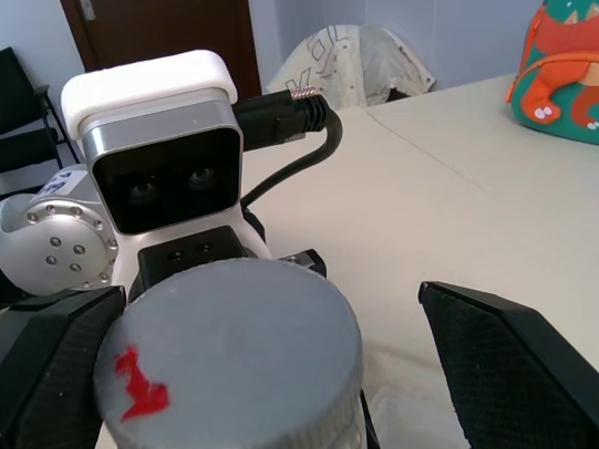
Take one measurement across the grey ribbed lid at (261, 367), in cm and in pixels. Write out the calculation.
Physical size: about 4.6 cm
Opposite edges: (97, 394), (360, 352)
Size in pixels = sqrt((360 - 97)^2 + (394 - 352)^2) = 266 px
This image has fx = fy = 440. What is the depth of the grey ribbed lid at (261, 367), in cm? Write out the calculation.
Distance from the camera = focal length * physical size / size in pixels = 440 * 4.6 / 266 = 7.6 cm
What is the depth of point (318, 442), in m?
0.067
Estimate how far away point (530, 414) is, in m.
0.065
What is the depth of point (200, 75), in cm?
12.3
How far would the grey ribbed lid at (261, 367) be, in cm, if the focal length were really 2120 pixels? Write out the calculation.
Distance from the camera = focal length * physical size / size in pixels = 2120 * 4.6 / 266 = 36.7 cm
